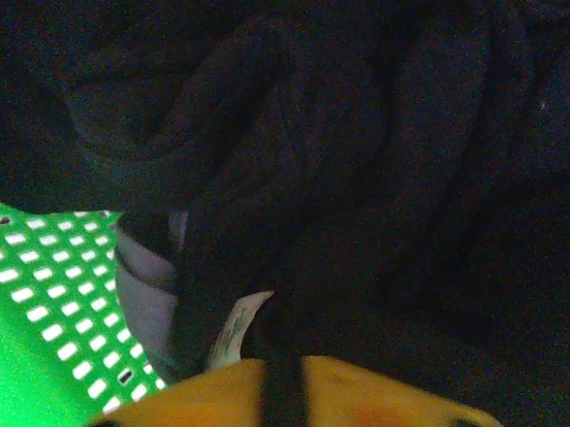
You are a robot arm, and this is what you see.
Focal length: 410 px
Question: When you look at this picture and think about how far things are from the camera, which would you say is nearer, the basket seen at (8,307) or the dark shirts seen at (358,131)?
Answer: The basket.

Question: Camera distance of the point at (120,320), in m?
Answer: About 0.146 m.

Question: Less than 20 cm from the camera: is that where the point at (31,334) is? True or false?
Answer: True.

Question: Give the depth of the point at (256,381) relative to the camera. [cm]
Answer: About 7.7 cm.

